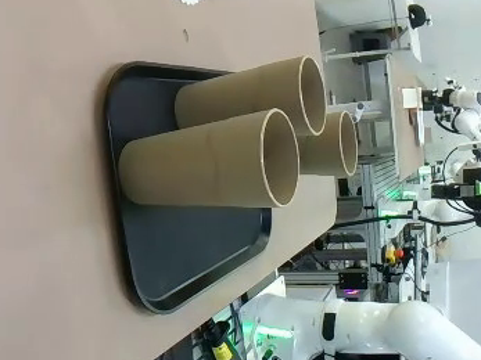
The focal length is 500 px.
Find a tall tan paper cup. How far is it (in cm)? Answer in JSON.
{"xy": [289, 86], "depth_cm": 48.4}
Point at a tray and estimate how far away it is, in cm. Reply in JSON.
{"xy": [178, 249], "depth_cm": 55.6}
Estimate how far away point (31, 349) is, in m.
0.365
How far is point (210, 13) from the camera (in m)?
0.600
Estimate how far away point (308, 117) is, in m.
0.533
